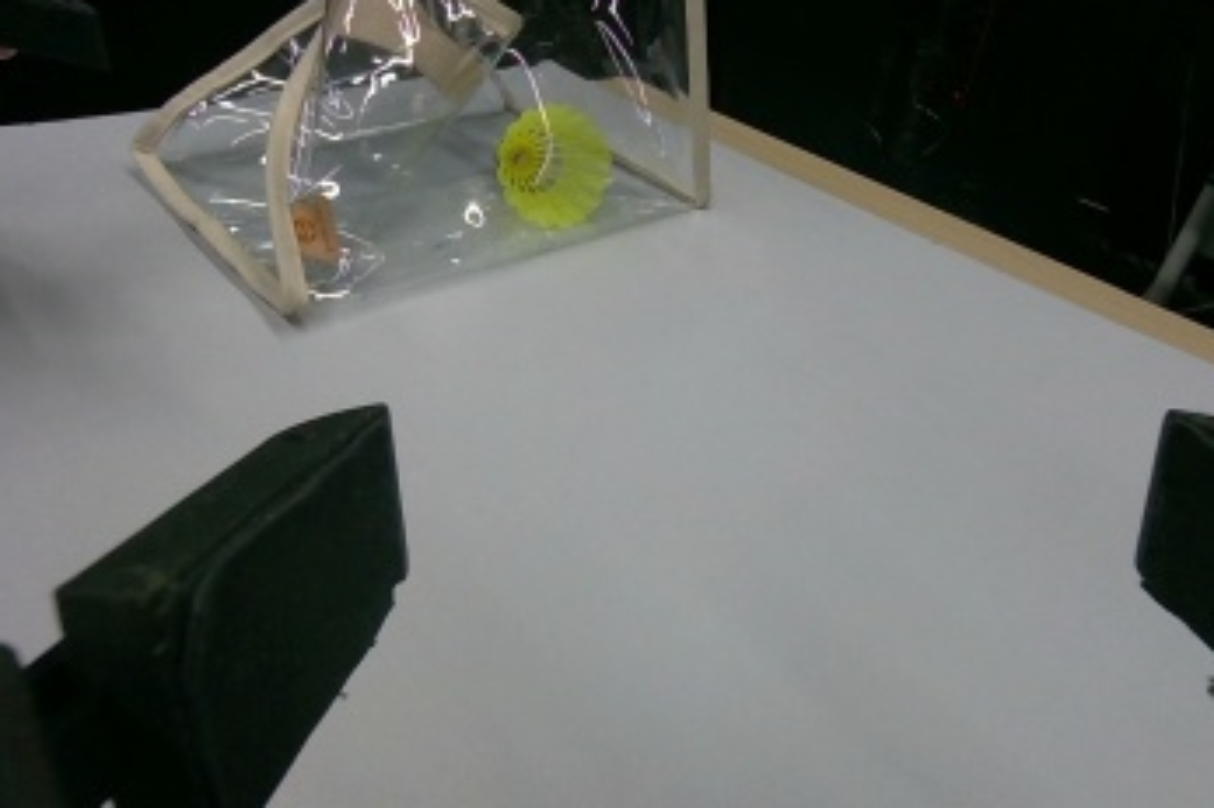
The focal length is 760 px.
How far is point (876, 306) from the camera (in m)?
0.396
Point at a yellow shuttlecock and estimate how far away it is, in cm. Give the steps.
Pixel: (554, 162)
Opposite edges: (554, 106), (554, 225)
Size in pixels = 225 - 106 = 119 px
True size ~ 7.0 cm
Distance = focal length * true size / size in pixels = 760 * 7.0 / 119 = 44.7 cm
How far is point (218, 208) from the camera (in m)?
0.391
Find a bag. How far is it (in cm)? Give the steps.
Pixel: (446, 110)
Opposite edges: (150, 186), (706, 44)
Size in pixels = sqrt((706 - 150)**2 + (186 - 44)**2) = 574 px
True size ~ 30.6 cm
Distance = focal length * true size / size in pixels = 760 * 30.6 / 574 = 40.5 cm
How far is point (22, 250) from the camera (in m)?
0.347
